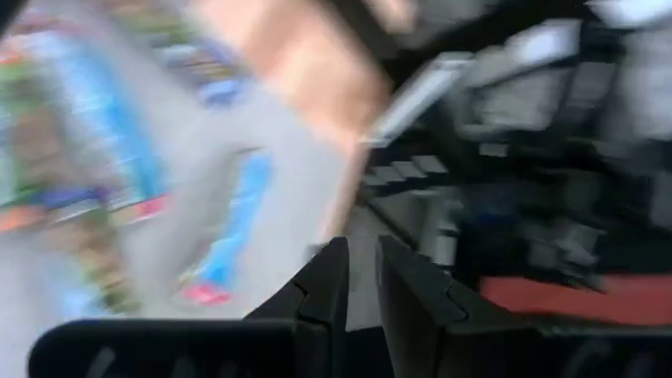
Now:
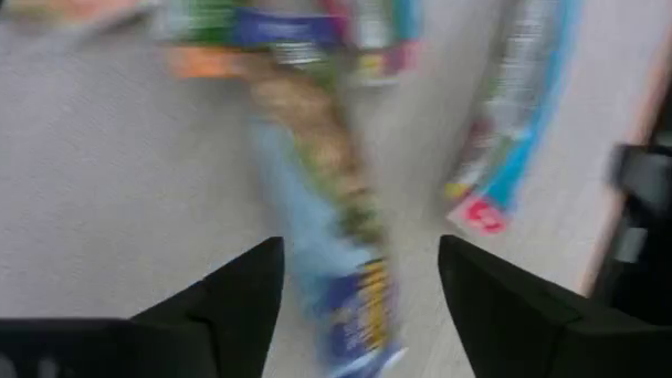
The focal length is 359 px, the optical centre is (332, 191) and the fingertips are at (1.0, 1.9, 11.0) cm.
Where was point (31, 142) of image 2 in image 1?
out of view
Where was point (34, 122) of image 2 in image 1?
out of view
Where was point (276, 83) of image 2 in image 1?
[64, 226]
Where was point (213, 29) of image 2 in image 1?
[25, 197]
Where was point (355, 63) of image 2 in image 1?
[118, 211]
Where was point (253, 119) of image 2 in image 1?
[44, 250]
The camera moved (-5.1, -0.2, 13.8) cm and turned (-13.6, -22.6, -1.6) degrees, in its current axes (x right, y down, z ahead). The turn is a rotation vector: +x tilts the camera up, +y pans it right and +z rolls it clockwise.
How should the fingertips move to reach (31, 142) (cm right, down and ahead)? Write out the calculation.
Match in image 1: out of view, so can't triangulate
Depth by eye ~ 10.8 cm
Right of the camera = (x - centre x) * depth / focal length = (31 - 332) * 10.8 / 359 = -9.1 cm
Down from the camera = (y - centre y) * depth / focal length = (142 - 191) * 10.8 / 359 = -1.5 cm
From the fingertips = (right, down, depth) - fingertips = (-9.1, -1.5, 10.8) - (1.0, 1.9, 11.0) = (-10.1, -3.4, -0.2) cm
If I closed now, would that point be between the fingertips? no
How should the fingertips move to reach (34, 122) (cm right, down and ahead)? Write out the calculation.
Match in image 1: out of view, so can't triangulate
Depth by eye ~ 10.8 cm
Right of the camera = (x - centre x) * depth / focal length = (34 - 332) * 10.8 / 359 = -9.0 cm
Down from the camera = (y - centre y) * depth / focal length = (122 - 191) * 10.8 / 359 = -2.1 cm
From the fingertips = (right, down, depth) - fingertips = (-9.0, -2.1, 10.8) - (1.0, 1.9, 11.0) = (-10.0, -4.0, -0.2) cm
If I closed now, would that point be between the fingertips? no
